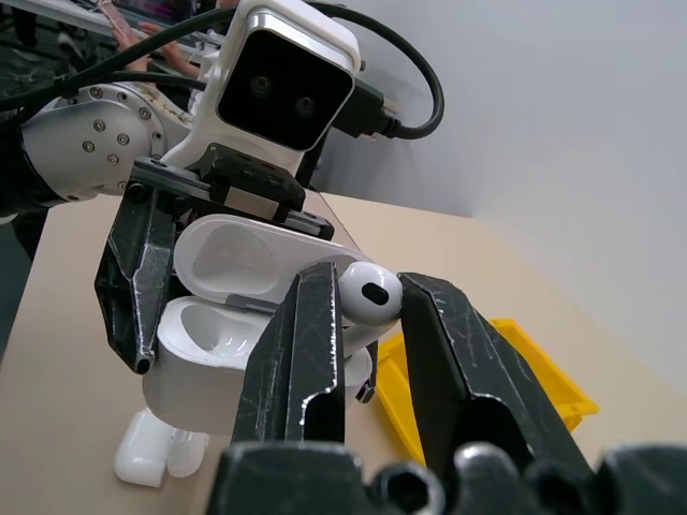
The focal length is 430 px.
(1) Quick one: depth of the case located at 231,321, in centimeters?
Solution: About 10.9cm from the camera.
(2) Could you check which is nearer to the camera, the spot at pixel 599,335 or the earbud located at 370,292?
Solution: Looks like the earbud located at 370,292.
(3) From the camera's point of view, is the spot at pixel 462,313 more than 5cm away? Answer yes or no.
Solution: yes
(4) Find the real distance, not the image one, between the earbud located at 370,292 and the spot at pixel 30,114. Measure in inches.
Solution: The distance is about 8.0in.
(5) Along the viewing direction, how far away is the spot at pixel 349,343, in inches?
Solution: The spot at pixel 349,343 sits about 4.0in away.
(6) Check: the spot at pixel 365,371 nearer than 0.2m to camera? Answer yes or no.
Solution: yes
